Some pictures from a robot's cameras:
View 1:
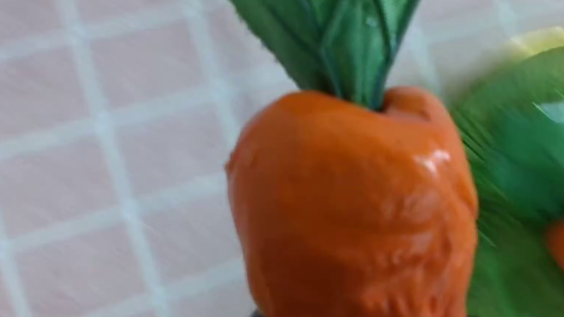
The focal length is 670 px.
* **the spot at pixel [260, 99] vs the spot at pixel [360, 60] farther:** spot at pixel [260, 99]
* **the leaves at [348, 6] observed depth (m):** 0.09
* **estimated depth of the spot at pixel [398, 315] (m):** 0.08
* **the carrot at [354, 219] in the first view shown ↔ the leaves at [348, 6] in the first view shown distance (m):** 0.03
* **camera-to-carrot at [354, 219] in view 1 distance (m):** 0.08
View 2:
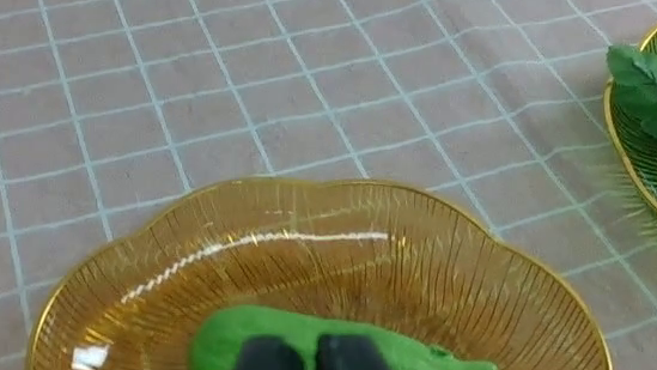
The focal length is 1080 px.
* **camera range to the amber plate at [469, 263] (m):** 0.50
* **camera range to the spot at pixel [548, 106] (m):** 0.63
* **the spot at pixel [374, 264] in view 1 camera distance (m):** 0.08
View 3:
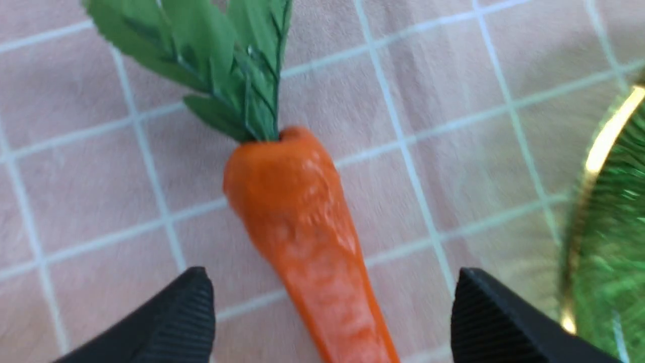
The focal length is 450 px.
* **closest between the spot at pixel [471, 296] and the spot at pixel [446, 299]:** spot at pixel [471, 296]
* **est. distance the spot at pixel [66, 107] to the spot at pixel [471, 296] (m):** 0.17
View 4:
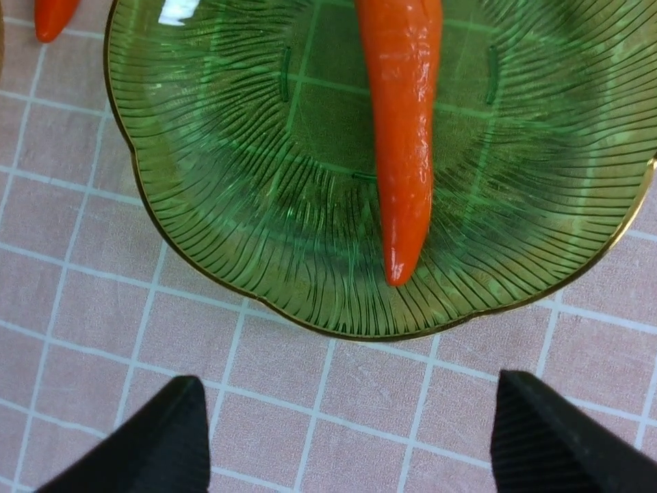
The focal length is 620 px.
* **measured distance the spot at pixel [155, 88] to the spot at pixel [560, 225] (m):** 0.20
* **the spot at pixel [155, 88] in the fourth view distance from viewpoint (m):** 0.30
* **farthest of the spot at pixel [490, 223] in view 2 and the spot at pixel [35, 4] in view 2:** spot at pixel [35, 4] in view 2
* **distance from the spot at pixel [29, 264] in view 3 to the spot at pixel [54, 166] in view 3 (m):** 0.04
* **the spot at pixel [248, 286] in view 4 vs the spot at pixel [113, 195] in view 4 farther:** spot at pixel [113, 195] in view 4
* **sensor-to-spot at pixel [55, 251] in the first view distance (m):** 0.25
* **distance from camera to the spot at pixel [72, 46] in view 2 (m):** 0.63
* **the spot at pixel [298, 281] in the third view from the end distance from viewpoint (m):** 0.50
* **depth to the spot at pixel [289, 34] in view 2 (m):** 0.66
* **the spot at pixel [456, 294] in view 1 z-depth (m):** 0.08
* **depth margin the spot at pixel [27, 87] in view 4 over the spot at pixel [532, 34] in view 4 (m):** 0.05
